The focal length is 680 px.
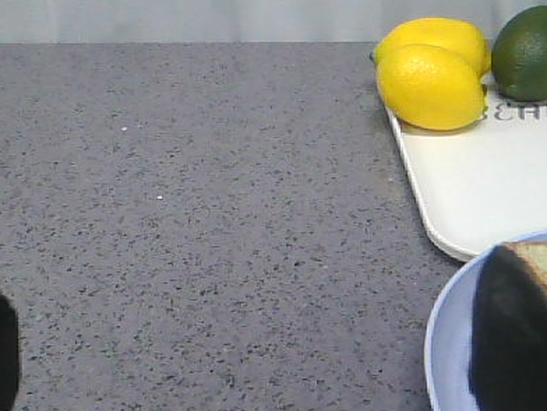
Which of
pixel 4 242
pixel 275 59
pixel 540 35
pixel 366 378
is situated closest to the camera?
pixel 366 378

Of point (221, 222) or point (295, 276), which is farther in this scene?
point (221, 222)

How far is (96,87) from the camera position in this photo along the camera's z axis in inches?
23.31

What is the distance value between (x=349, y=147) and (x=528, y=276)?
1.343 ft

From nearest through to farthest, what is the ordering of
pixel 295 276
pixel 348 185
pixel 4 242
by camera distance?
pixel 295 276, pixel 4 242, pixel 348 185

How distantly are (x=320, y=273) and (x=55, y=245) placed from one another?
0.519 ft

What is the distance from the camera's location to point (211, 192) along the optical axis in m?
0.452

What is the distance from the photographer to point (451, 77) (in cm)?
48.0

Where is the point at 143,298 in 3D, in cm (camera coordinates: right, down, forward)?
(-7.0, 4.9, 36.7)

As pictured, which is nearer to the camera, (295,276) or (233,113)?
(295,276)

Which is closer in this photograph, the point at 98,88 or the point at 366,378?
the point at 366,378

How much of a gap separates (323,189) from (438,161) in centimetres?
8.9

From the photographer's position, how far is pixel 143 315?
1.171 ft

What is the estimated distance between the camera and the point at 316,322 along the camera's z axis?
0.351 m

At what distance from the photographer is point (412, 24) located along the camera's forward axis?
0.546 meters

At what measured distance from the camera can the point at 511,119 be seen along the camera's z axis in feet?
1.738

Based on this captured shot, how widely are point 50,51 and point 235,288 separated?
40.4 centimetres

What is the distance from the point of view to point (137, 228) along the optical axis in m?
0.419

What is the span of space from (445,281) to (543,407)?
0.297 meters

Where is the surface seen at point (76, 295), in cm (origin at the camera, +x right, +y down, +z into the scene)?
(-10.6, 4.8, 37.0)

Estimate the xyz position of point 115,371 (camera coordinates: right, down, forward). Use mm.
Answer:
(-75, 78, 326)

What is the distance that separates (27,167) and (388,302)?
0.900 feet

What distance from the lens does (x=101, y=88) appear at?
0.589m
